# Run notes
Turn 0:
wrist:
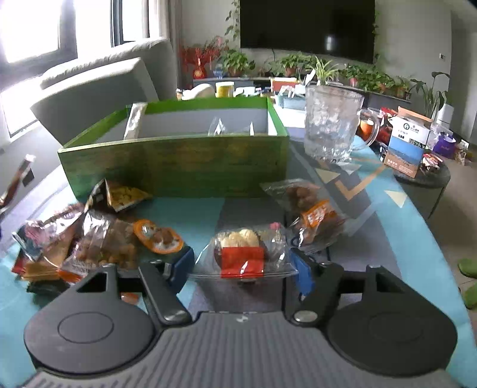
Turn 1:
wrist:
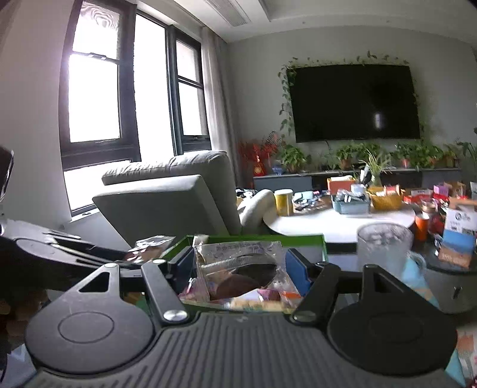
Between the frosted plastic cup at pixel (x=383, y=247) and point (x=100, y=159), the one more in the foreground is the frosted plastic cup at pixel (x=383, y=247).
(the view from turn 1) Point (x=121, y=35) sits 123 cm from the camera.
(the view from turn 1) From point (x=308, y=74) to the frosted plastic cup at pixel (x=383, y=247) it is 261 cm.
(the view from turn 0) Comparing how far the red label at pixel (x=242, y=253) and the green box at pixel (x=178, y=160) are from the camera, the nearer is the red label.
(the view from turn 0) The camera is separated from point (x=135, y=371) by 3 cm.
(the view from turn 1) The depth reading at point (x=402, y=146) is 203 cm.
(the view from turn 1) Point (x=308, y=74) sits 226 cm from the camera.
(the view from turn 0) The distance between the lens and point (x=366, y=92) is 205 cm.
